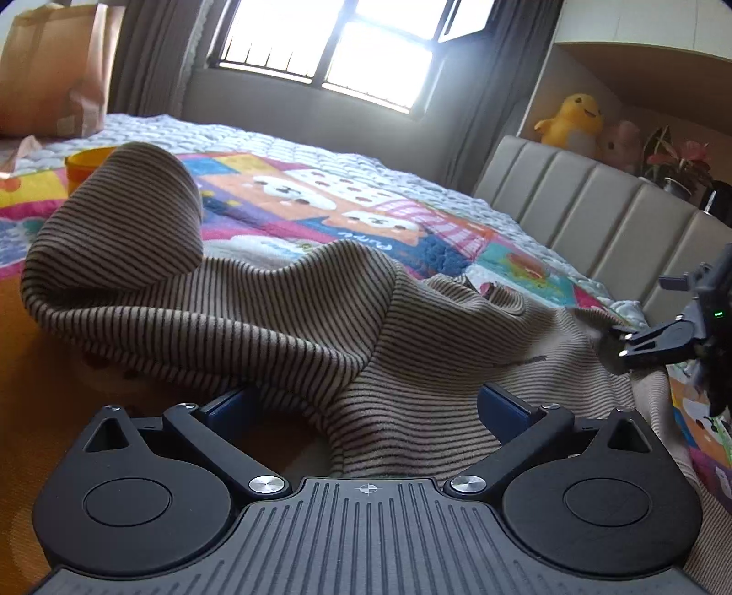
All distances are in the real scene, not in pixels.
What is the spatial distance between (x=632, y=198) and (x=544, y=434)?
940 millimetres

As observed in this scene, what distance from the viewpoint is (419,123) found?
192.2 cm

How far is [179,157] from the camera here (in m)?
0.50

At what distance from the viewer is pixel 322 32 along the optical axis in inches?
62.23

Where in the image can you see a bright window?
(343, 41)

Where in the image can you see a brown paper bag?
[55,68]

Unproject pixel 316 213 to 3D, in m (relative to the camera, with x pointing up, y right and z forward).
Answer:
(0.119, -0.068, 0.441)

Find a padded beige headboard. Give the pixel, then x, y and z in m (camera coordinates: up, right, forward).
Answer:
(594,219), at (0.233, 0.636, 0.790)

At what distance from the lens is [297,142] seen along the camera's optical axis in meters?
1.82

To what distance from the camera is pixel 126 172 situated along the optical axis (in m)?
0.14

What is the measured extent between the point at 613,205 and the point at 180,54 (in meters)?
2.10

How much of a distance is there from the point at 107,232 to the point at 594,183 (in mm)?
1088

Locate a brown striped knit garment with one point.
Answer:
(274, 320)

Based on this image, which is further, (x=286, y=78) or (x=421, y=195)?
(x=286, y=78)

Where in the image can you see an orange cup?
(87, 165)

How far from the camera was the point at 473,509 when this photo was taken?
53mm

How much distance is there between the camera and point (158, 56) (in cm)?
125.1

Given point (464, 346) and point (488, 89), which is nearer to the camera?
point (464, 346)

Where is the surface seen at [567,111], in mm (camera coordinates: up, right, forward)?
(803, 834, 1093)

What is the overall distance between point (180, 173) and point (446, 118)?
7.058 ft

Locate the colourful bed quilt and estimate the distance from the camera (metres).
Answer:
(320, 196), 0.516 metres

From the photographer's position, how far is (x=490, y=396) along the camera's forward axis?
124 millimetres

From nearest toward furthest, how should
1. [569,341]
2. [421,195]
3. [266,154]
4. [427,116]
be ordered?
[569,341]
[266,154]
[421,195]
[427,116]
